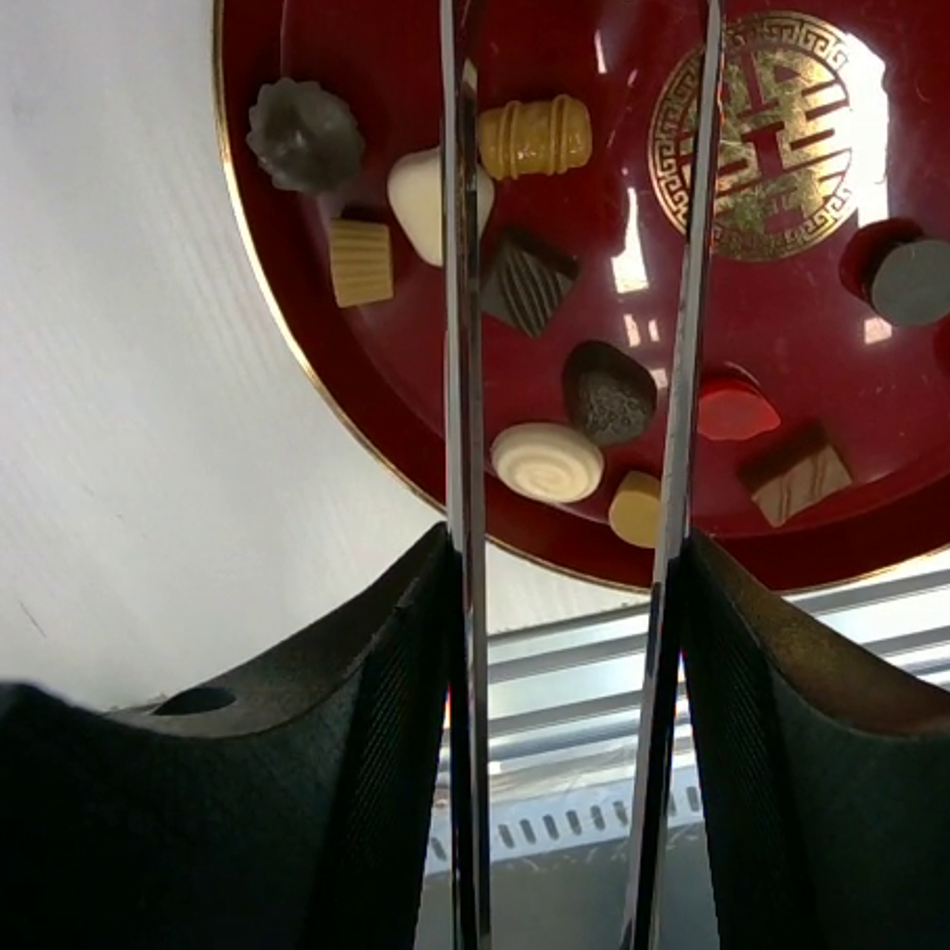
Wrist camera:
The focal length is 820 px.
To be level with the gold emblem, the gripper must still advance fourteen centimetres.
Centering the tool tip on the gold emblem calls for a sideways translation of seven centimetres right.
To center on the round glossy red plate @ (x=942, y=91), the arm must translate right.
